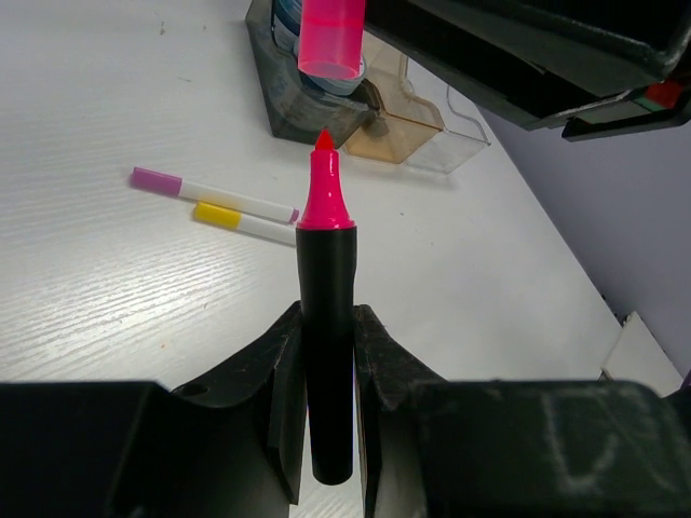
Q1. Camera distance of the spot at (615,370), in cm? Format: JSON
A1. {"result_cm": 53.2}

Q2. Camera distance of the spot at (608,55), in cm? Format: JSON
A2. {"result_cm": 8.2}

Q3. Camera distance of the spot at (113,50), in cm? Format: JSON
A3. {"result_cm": 31.7}

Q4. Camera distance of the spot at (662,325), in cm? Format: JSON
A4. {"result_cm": 63.2}

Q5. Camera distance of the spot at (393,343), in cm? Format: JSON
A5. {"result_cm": 10.2}

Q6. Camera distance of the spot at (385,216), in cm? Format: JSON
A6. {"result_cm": 41.4}

